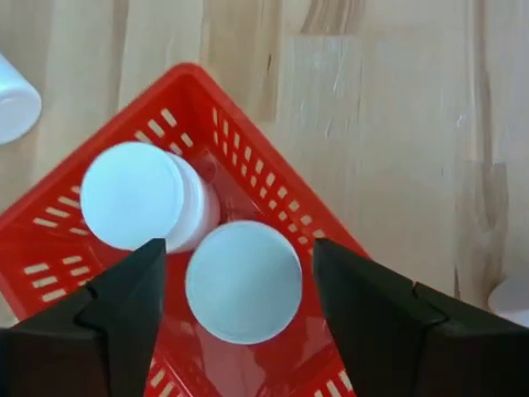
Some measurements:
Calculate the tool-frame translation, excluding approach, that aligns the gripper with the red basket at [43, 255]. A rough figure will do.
left: 3 inches, down: 1 inch
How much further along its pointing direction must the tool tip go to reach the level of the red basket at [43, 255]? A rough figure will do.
2 inches
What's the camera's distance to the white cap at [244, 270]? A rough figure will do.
4 inches
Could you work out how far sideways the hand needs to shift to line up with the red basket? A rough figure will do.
left: 3 inches
